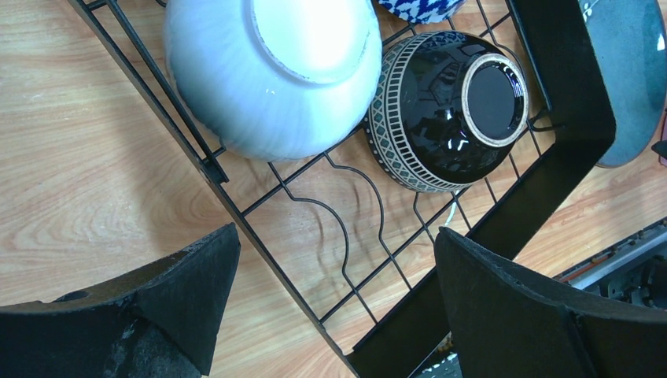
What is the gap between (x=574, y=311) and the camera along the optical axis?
0.207 feet

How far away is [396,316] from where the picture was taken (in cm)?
24.4

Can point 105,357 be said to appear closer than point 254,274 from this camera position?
Yes

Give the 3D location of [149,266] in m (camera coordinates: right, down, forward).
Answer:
(-0.054, 0.021, 0.096)

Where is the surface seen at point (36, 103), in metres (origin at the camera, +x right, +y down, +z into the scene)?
(-0.159, -0.046, 0.176)

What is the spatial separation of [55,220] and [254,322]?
0.428 feet

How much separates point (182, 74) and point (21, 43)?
95 millimetres

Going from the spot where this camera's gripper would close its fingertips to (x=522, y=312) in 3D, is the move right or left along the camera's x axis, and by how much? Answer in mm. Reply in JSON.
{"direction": "right", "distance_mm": 44}

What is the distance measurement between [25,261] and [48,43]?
0.116 m

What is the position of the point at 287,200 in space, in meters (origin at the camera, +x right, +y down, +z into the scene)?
(-0.036, 0.006, 0.236)

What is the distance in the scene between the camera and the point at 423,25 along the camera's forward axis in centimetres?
25.8

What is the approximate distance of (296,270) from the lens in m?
0.241

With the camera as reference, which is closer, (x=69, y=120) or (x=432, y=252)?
(x=69, y=120)

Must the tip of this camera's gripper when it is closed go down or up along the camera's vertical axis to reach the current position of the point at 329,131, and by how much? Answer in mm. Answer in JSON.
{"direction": "up", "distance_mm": 48}

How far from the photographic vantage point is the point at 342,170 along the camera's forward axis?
0.252m

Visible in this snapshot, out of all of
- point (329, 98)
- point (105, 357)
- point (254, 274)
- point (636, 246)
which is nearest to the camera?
point (105, 357)

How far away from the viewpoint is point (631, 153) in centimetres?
36.6

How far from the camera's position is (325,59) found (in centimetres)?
14.5

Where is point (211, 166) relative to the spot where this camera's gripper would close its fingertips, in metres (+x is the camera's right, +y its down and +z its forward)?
(-0.056, -0.029, 0.002)

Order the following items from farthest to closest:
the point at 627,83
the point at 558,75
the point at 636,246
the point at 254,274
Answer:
the point at 636,246, the point at 627,83, the point at 558,75, the point at 254,274

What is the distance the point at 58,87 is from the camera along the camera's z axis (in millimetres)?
179

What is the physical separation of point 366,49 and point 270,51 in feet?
0.156

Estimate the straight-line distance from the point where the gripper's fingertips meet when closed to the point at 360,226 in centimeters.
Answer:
11.3

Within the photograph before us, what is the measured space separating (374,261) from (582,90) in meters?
0.223

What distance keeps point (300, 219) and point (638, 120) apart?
15.75 inches

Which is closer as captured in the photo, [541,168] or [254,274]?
[254,274]

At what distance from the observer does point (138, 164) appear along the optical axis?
0.646 feet
